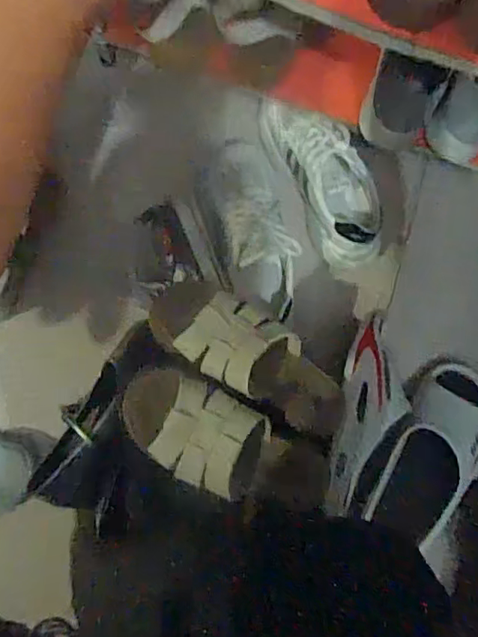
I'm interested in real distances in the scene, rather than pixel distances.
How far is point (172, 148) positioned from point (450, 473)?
0.548m

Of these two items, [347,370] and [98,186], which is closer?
[347,370]

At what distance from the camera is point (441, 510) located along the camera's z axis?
64.2cm

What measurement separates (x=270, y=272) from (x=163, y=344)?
0.618 ft

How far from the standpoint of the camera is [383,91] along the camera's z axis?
2.148 feet

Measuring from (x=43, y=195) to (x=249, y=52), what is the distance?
1.058ft

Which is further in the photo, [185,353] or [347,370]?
[347,370]

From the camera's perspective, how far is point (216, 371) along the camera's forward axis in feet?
1.854

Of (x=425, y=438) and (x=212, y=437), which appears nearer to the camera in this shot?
(x=212, y=437)

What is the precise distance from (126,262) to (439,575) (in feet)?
1.789

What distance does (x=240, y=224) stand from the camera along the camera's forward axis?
64.2cm

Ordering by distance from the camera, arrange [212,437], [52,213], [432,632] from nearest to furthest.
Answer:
[212,437], [432,632], [52,213]

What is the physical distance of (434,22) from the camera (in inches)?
19.39

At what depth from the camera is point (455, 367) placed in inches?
28.59

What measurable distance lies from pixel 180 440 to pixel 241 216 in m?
0.268

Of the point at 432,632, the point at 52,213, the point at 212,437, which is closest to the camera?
the point at 212,437

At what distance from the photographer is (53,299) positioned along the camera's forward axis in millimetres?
729

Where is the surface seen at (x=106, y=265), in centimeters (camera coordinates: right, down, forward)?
(-18.0, -7.1, 74.7)

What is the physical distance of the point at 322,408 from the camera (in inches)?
25.02

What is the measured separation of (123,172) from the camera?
74.2cm

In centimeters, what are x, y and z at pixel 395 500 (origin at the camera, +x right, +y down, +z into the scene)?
(18.8, 21.9, 66.3)

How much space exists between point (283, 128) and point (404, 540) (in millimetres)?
519

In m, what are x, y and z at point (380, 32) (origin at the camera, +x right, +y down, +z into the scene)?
(0.131, -0.264, 0.507)
